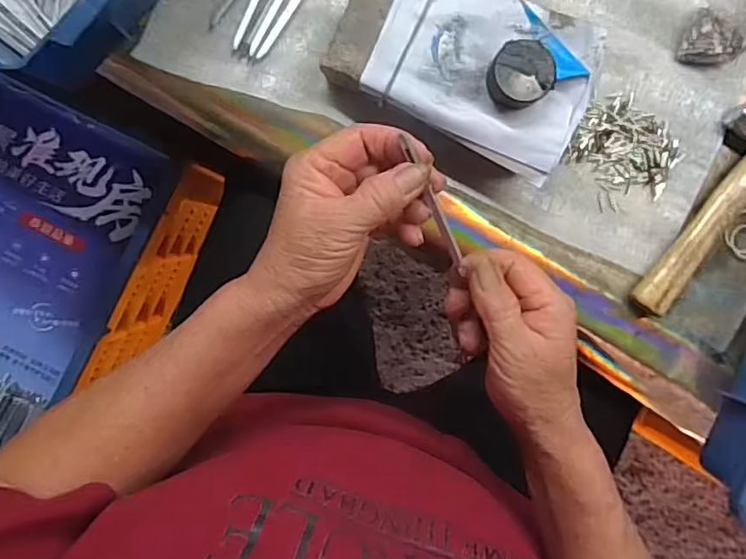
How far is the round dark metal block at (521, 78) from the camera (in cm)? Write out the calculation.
Opposite edges: (521, 39), (521, 109)
Actual span ≈ 4.4 cm
Span in pixels = 109 − 39 = 70 px
Focal length ≈ 590 px
Distance from the camera = focal length × actual span / span in pixels = 590 × 4.4 / 70 = 37.1 cm
